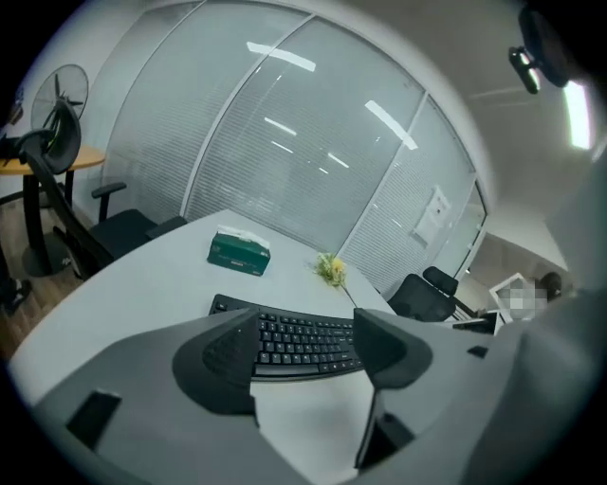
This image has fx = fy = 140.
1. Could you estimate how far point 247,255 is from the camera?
357 millimeters
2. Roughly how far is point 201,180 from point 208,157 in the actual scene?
141 millimeters
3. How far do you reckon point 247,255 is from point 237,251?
27 millimeters
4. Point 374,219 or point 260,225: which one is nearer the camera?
point 260,225
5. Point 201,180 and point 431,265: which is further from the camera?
point 431,265
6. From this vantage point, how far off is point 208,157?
673 millimeters
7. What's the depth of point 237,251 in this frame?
343 millimeters
